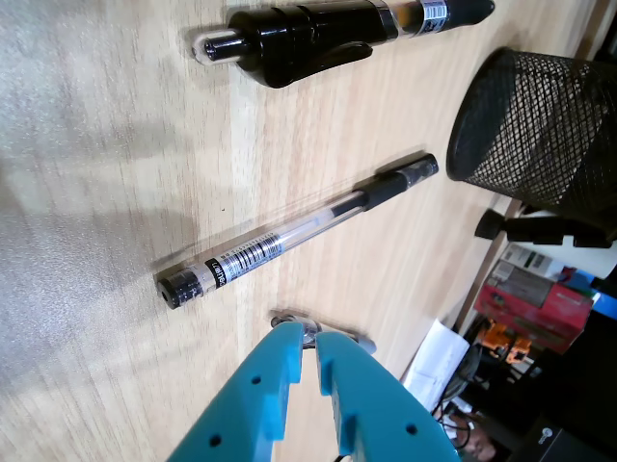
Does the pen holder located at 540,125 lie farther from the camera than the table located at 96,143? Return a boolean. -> true
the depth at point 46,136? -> 0.10m
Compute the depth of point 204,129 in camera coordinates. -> 0.13m
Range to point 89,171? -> 0.11m
